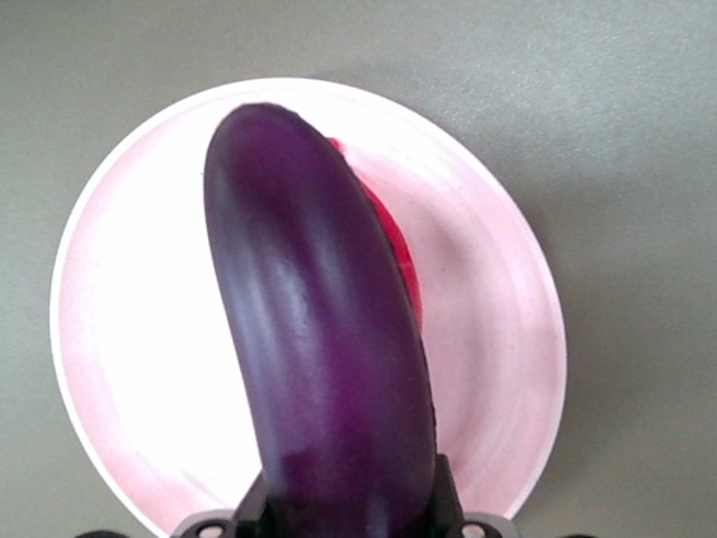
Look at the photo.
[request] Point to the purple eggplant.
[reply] (323, 349)
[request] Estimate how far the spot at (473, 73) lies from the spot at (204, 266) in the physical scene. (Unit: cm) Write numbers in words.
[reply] thirteen centimetres
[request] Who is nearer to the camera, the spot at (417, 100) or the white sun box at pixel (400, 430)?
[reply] can't see any white sun box
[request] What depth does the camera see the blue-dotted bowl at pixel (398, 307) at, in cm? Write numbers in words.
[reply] not in this picture
